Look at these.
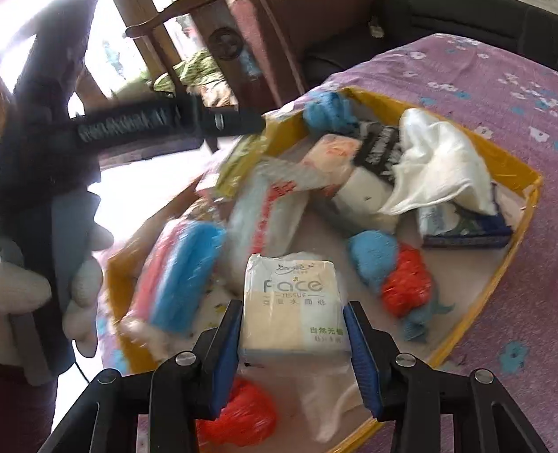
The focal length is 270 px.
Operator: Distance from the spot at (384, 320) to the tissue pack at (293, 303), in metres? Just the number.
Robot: 0.079
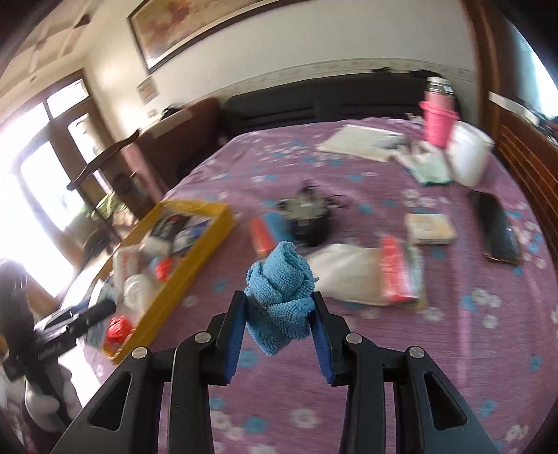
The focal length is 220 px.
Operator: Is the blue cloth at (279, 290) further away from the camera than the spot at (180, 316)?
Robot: No
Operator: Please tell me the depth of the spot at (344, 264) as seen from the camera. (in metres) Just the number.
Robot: 0.231
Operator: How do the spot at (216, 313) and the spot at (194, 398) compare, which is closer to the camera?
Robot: spot at (194, 398)
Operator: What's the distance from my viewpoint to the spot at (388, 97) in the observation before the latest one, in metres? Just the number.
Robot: 0.243
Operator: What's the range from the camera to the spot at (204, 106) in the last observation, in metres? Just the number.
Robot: 1.533
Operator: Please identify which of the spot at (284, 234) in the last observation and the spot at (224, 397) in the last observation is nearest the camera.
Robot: spot at (224, 397) in the last observation
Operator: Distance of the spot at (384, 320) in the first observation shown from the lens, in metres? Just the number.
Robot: 0.158
